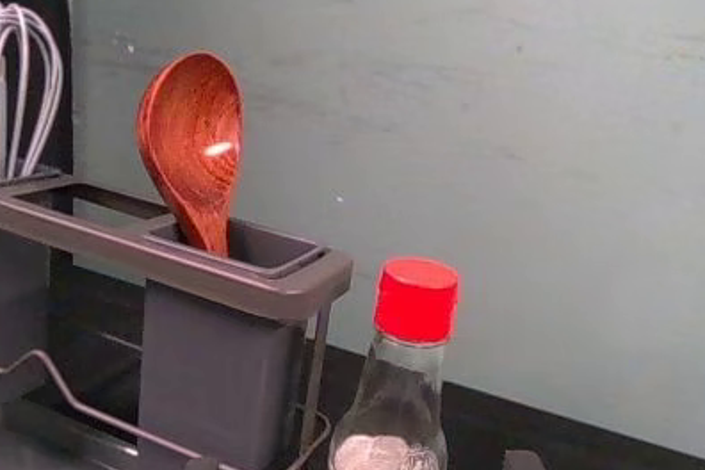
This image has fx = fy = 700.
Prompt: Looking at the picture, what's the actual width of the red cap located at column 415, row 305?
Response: approximately 1.1 inches

